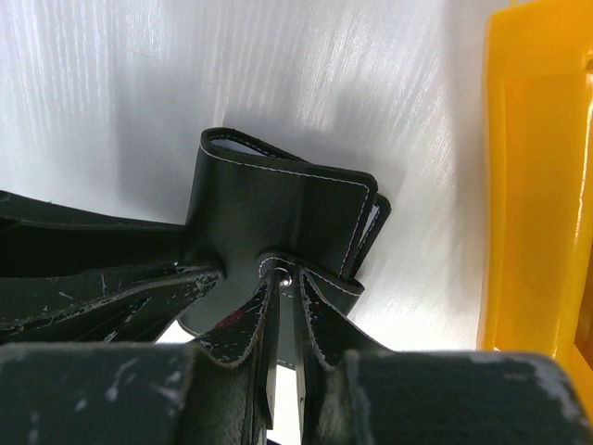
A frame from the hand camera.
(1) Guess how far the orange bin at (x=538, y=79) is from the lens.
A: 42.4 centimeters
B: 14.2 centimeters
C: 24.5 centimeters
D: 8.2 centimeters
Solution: D
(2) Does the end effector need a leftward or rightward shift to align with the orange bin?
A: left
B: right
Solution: B
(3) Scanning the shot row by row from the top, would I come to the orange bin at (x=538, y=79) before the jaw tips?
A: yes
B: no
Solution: A
